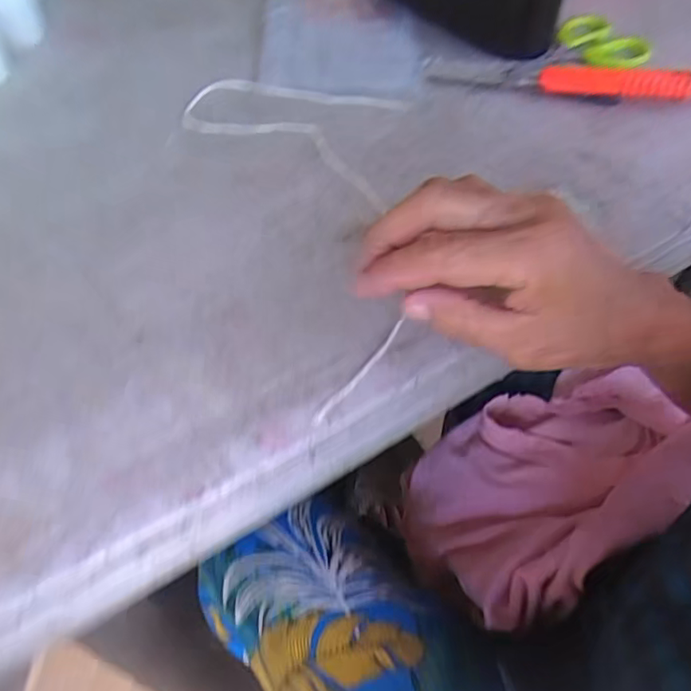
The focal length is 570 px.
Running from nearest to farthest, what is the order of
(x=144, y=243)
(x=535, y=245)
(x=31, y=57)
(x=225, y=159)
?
(x=535, y=245) < (x=144, y=243) < (x=225, y=159) < (x=31, y=57)

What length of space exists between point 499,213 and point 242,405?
136 mm

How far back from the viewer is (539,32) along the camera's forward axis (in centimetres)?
42.5

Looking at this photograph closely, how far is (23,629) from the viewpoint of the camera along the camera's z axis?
210mm

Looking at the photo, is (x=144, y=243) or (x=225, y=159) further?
(x=225, y=159)

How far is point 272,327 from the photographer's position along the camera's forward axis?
28.0 centimetres

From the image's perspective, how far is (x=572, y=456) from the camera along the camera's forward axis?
0.41m

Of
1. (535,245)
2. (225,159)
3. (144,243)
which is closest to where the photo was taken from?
(535,245)

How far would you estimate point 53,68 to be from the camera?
0.42 meters

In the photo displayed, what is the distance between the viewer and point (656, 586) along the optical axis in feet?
0.70

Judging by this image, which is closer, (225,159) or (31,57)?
(225,159)

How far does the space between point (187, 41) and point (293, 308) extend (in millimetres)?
290

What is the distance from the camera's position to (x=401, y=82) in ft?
1.29

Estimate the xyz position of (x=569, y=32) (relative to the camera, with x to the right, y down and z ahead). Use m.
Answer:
(0.166, -0.232, 0.427)

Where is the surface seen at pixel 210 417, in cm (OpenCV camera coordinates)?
(-5.9, 3.1, 24.9)

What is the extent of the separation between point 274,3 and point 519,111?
219 millimetres

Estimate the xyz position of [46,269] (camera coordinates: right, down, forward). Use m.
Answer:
(-0.155, -0.039, 0.297)

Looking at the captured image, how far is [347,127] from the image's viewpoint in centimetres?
36.4

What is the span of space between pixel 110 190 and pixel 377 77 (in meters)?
0.19

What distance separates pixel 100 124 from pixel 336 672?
367 millimetres

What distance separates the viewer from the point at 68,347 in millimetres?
267

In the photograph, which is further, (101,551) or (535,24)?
(535,24)

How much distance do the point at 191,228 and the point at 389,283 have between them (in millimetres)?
134
